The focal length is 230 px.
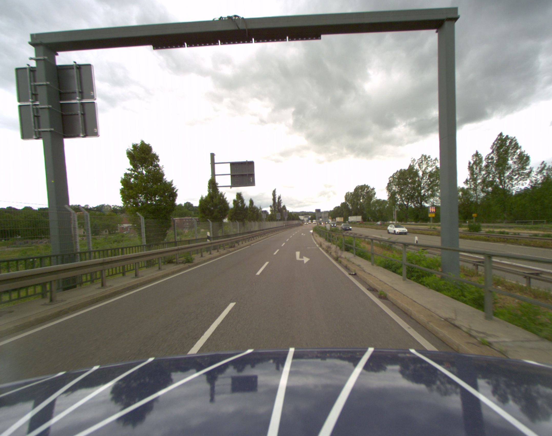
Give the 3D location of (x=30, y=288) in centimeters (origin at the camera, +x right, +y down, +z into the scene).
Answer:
(-479, 140, 488)

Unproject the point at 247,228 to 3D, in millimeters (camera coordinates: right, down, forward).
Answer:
(-3282, 1296, 28205)

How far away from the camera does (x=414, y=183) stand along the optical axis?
74.0 meters

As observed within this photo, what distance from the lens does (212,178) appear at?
62.6 ft

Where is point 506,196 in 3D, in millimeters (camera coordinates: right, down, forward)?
(50048, -4634, 47539)

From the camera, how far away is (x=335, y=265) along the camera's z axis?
33.7 ft

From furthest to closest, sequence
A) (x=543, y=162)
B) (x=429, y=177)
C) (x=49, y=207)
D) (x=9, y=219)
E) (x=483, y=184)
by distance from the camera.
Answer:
(x=429, y=177) → (x=483, y=184) → (x=543, y=162) → (x=49, y=207) → (x=9, y=219)

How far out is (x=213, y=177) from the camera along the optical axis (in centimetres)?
2346

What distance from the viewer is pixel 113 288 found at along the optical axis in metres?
7.13

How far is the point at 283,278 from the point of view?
777 cm

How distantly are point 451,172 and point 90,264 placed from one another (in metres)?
10.6

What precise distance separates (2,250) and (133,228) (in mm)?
5454

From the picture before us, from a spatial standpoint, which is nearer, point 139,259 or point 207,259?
point 139,259

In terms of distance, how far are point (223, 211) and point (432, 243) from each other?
20218 millimetres

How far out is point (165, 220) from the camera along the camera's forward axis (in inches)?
455

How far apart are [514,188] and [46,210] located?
6974 cm

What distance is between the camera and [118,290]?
680 cm

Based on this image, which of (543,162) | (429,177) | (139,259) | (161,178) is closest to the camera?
(139,259)

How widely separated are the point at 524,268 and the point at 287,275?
12429 millimetres

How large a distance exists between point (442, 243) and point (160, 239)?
449 inches

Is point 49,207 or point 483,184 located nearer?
point 49,207

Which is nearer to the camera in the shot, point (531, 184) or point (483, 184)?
point (531, 184)

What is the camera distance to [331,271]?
9.04 metres
